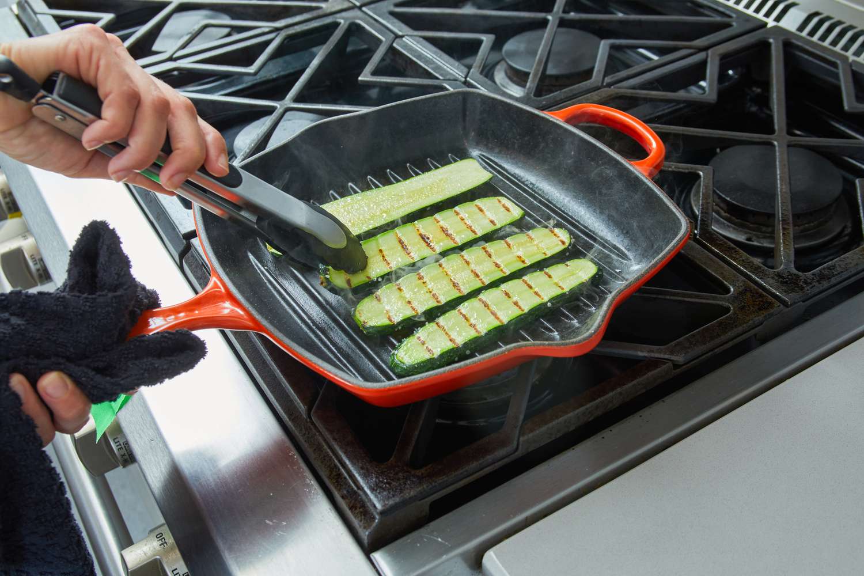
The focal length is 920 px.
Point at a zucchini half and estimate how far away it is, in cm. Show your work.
Location: (454, 278)
Endpoints: (356, 319), (567, 231)
Apparent size = √((567 − 356)² + (319 − 231)²) = 229 px
Physical size ≈ 16.2 cm
Distance = focal length × physical size / apparent size = 920 × 16.2 / 229 = 65.1 cm
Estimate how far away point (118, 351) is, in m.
0.514
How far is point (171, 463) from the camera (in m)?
0.564
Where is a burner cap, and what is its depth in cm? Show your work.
Location: (760, 178)
Endpoints: (715, 173), (842, 185)
Apparent size = √((842 − 715)² + (185 − 173)²) = 128 px
Physical size ≈ 9.8 cm
Distance = focal length × physical size / apparent size = 920 × 9.8 / 128 = 70.4 cm
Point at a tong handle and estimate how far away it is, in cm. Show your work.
Location: (219, 191)
Endpoints: (51, 95), (344, 245)
Apparent size = √((344 − 51)² + (245 − 95)²) = 329 px
Physical size ≈ 21.1 cm
Distance = focal length × physical size / apparent size = 920 × 21.1 / 329 = 59.0 cm
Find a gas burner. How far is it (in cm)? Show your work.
Location: (761, 197)
Endpoints: (694, 188), (848, 207)
Apparent size = √((848 − 694)² + (207 − 188)²) = 155 px
Physical size ≈ 11.7 cm
Distance = focal length × physical size / apparent size = 920 × 11.7 / 155 = 69.4 cm
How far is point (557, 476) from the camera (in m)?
0.542
